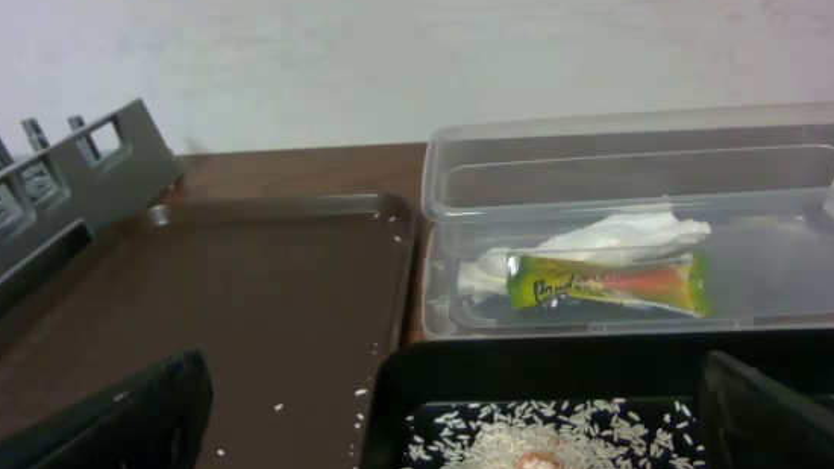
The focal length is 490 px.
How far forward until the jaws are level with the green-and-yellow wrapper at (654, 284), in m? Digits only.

0.211

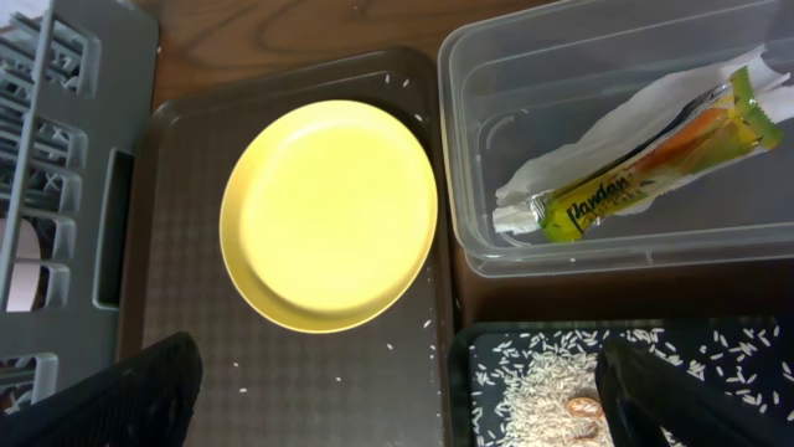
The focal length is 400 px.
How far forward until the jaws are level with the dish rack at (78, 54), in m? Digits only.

0.320

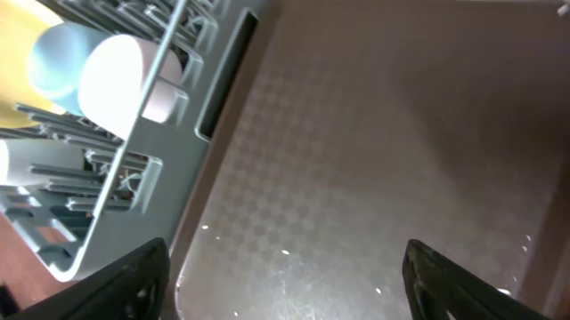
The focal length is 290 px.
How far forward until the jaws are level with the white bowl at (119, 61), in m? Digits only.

0.232

